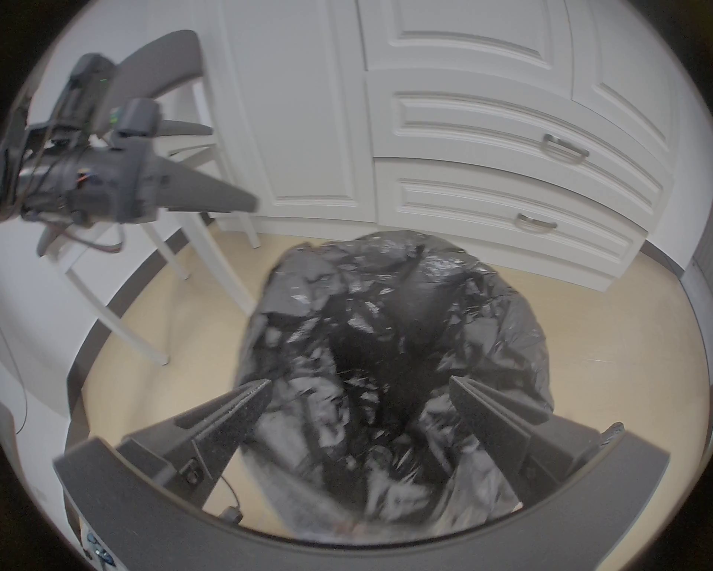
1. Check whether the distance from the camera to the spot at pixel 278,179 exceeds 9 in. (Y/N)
Y
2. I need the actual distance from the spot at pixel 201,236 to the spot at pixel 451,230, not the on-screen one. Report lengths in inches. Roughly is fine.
about 21 in
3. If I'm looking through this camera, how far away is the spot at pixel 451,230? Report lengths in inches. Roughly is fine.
about 18 in
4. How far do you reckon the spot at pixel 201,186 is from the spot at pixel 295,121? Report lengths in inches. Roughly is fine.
about 14 in
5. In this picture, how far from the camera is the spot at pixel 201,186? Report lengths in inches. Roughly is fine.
about 6 in
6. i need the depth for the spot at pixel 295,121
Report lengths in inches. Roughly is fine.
about 14 in
